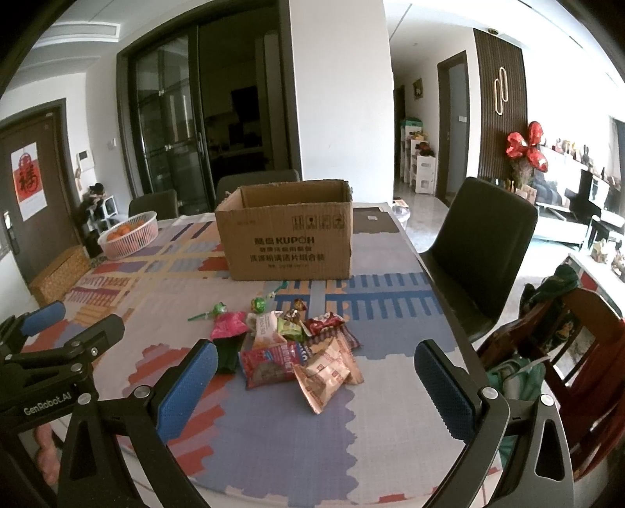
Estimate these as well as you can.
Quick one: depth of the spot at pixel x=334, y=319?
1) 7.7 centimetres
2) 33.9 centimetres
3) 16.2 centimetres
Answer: 2
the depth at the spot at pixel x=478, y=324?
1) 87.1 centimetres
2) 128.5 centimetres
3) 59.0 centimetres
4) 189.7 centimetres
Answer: 3
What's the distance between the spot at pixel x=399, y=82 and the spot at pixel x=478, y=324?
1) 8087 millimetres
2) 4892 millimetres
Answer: 2
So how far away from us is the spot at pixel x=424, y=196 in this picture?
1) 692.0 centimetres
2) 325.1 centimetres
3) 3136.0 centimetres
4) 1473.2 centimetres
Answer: 2
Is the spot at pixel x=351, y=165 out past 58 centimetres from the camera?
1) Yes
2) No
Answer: 1
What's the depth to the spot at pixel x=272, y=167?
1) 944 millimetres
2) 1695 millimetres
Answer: 2
